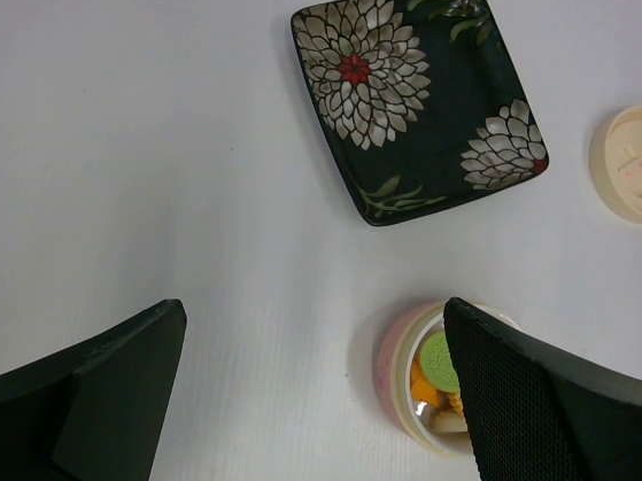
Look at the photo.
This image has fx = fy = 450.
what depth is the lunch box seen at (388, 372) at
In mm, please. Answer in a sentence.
In this image, the depth of the lunch box seen at (388, 372) is roughly 335 millimetres.
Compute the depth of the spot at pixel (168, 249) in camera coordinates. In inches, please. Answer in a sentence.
The spot at pixel (168, 249) appears at a camera distance of 13.2 inches.
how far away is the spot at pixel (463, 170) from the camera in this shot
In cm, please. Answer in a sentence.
The spot at pixel (463, 170) lies at roughly 39.5 centimetres from the camera.
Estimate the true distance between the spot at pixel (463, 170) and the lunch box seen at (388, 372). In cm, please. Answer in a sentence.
The distance of the spot at pixel (463, 170) from the lunch box seen at (388, 372) is about 18.6 centimetres.
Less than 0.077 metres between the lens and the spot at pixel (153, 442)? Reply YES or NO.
NO
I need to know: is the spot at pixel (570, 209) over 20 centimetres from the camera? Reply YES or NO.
YES
